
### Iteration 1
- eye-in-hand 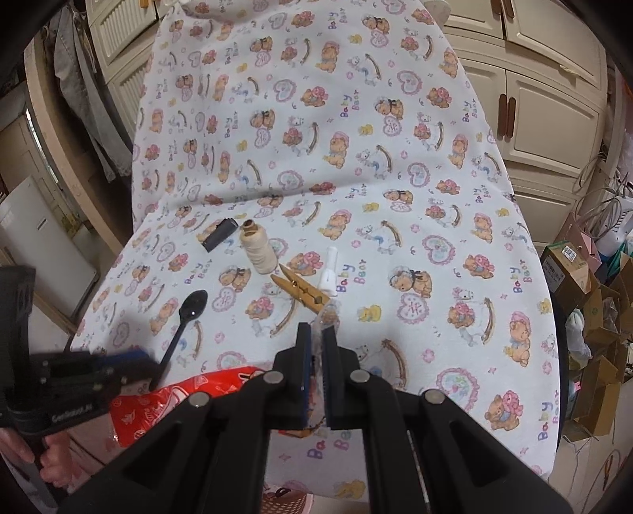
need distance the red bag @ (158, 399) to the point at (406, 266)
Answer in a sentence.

A string stretched from the red bag @ (158, 399) to the point at (406, 266) would measure 0.234 m.

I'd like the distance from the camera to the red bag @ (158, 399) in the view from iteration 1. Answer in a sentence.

The depth at the red bag @ (158, 399) in the view from iteration 1 is 0.136 m.

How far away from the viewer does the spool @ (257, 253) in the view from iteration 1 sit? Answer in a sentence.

The camera sees the spool @ (257, 253) in the view from iteration 1 at a depth of 0.207 m.


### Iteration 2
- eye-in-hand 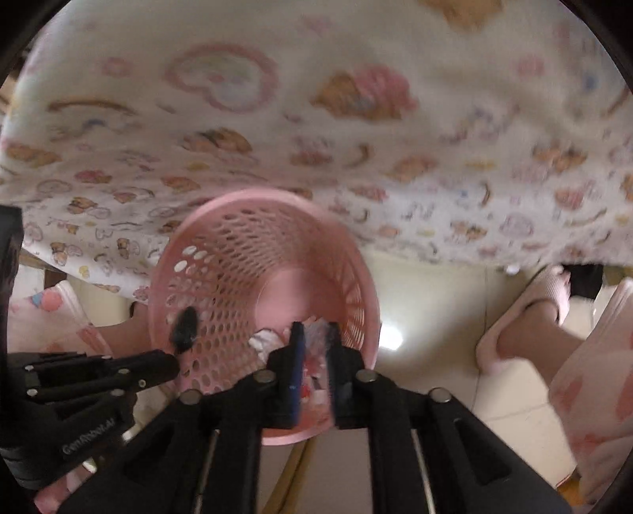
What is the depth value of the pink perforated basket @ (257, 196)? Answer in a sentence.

The pink perforated basket @ (257, 196) lies at roughly 0.203 m from the camera.

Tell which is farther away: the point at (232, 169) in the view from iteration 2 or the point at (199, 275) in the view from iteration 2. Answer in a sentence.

Depth comparison of the point at (232, 169) in the view from iteration 2 and the point at (199, 275) in the view from iteration 2: the farther is the point at (199, 275) in the view from iteration 2.

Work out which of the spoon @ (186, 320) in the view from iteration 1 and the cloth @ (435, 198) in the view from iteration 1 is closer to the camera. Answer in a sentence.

Of the spoon @ (186, 320) in the view from iteration 1 and the cloth @ (435, 198) in the view from iteration 1, the shallower in depth is the spoon.

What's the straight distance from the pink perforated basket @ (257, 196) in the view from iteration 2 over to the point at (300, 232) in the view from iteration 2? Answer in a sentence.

The pink perforated basket @ (257, 196) in the view from iteration 2 and the point at (300, 232) in the view from iteration 2 sit about 0.072 m from each other.

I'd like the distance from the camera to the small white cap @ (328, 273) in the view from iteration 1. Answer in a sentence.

The camera is separated from the small white cap @ (328, 273) in the view from iteration 1 by 0.210 m.

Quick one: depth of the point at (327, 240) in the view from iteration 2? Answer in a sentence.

The z-distance from the camera to the point at (327, 240) in the view from iteration 2 is 0.223 m.

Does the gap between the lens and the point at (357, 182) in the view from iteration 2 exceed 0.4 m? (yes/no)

no

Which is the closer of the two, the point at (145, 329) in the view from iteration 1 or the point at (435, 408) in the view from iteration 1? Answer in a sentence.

Out of the point at (145, 329) in the view from iteration 1 and the point at (435, 408) in the view from iteration 1, closest to the camera is the point at (435, 408) in the view from iteration 1.

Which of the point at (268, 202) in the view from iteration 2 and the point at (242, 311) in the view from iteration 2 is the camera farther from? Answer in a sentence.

Of the two, the point at (268, 202) in the view from iteration 2 and the point at (242, 311) in the view from iteration 2, the farther is the point at (242, 311) in the view from iteration 2.

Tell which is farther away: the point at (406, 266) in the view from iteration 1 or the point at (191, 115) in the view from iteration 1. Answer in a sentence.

Of the two, the point at (406, 266) in the view from iteration 1 and the point at (191, 115) in the view from iteration 1, the farther is the point at (191, 115) in the view from iteration 1.

